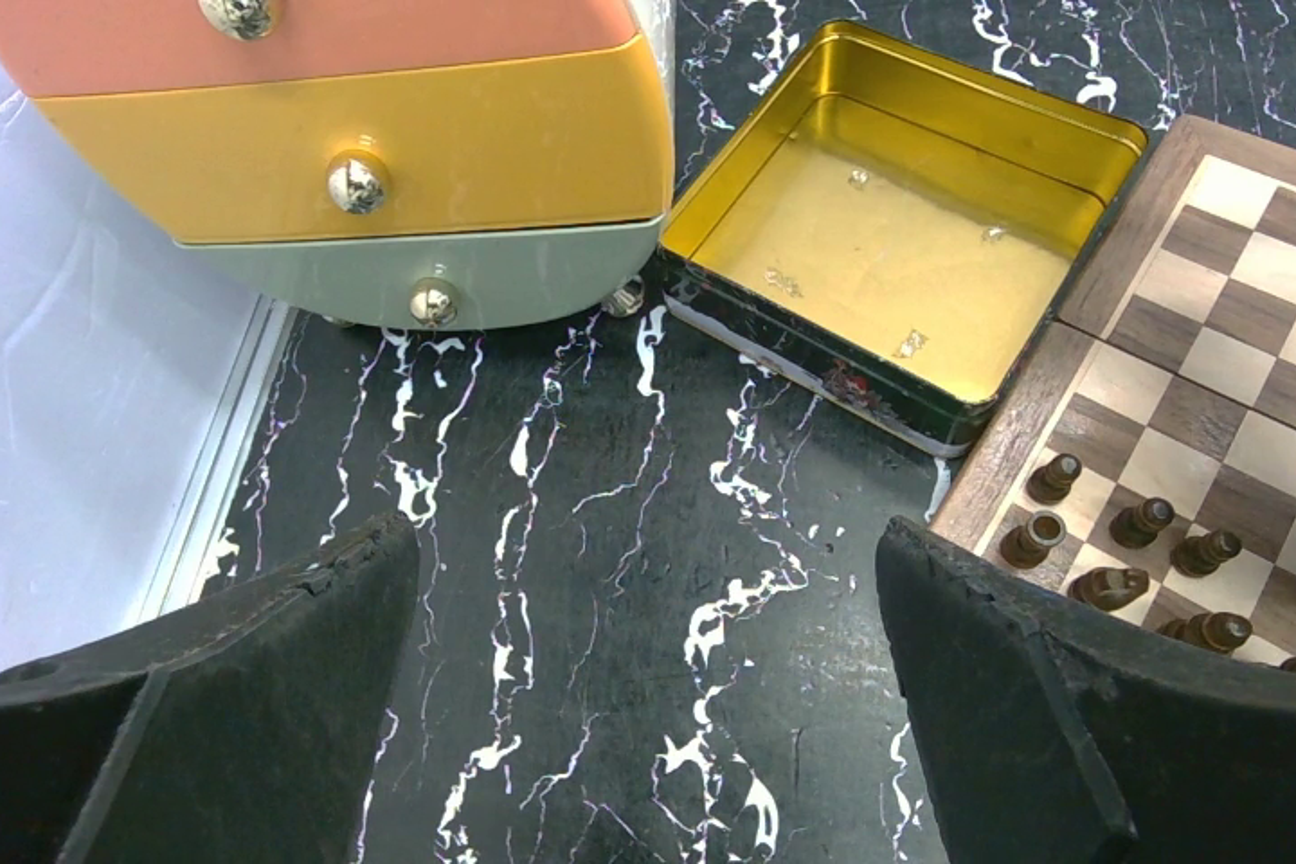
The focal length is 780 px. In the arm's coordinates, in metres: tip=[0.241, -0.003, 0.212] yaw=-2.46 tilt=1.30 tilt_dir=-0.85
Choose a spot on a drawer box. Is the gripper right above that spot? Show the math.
Drawer box: pixel (80, 45)
Going straight down, the gripper lands at: (709, 672)
Error right in the image ≈ -0.185 m
Error up in the image ≈ 0.168 m
Image right, in the arm's axes = (cos(yaw), sin(yaw)) = (cos(-2.46), sin(-2.46)) = (-0.777, -0.630)
Image up, in the arm's axes = (-sin(yaw), cos(yaw)) = (0.630, -0.777)
Move = error right × image right + error up × image up = -0.185 × (-0.777, -0.630) + 0.168 × (0.630, -0.777) = (0.250, -0.014) m
New position = tip + move = (0.241, -0.003) + (0.250, -0.014) = (0.491, -0.017) m
Length of the move = √(0.250² + (-0.014)²) = 0.250 m
Lined up (within 0.02 m)? 0.250 ≥ 0.02, so no
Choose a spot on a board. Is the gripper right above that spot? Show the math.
Board: pixel (1194, 373)
Going straight down, the gripper lands at: (709, 672)
Error right in the image ≈ 0.211 m
Error up in the image ≈ 0.116 m
Image right, in the arm's axes = (cos(yaw), sin(yaw)) = (cos(-2.46), sin(-2.46)) = (-0.777, -0.630)
Image up, in the arm's axes = (-sin(yaw), cos(yaw)) = (0.630, -0.777)
Move = error right × image right + error up × image up = 0.211 × (-0.777, -0.630) + 0.116 × (0.630, -0.777) = (-0.091, -0.223) m
New position = tip + move = (0.241, -0.003) + (-0.091, -0.223) = (0.150, -0.226) m
Length of the move = √((-0.091)² + (-0.223)²) = 0.241 m
Lined up (within 0.02 m)? 0.241 ≥ 0.02, so no
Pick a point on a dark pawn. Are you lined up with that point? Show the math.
Dark pawn: pixel (1145, 517)
Going straight down, the gripper lands at: (709, 672)
Error right in the image ≈ 0.166 m
Error up in the image ≈ 0.047 m
Image right, in the arm's axes = (cos(yaw), sin(yaw)) = (cos(-2.46), sin(-2.46)) = (-0.777, -0.630)
Image up, in the arm's axes = (-sin(yaw), cos(yaw)) = (0.630, -0.777)
Move = error right × image right + error up × image up = 0.166 × (-0.777, -0.630) + 0.047 × (0.630, -0.777) = (-0.099, -0.141) m
New position = tip + move = (0.241, -0.003) + (-0.099, -0.141) = (0.142, -0.144) m
Length of the move = √((-0.099)² + (-0.141)²) = 0.172 m
Lined up (within 0.02 m)? 0.172 ≥ 0.02, so no
